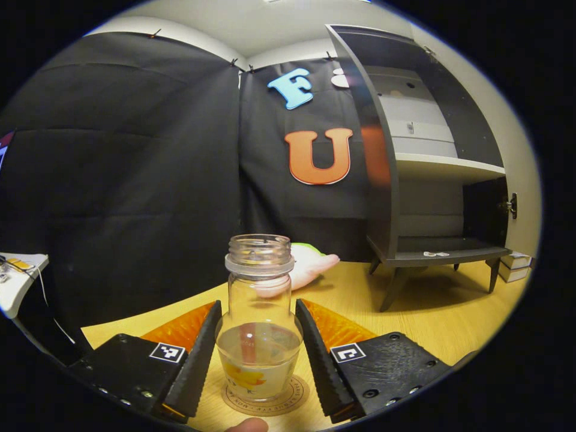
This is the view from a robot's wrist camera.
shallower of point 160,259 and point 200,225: point 160,259
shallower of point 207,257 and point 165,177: point 165,177
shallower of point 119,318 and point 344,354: point 344,354
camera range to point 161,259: 0.581m
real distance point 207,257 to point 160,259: 0.202m
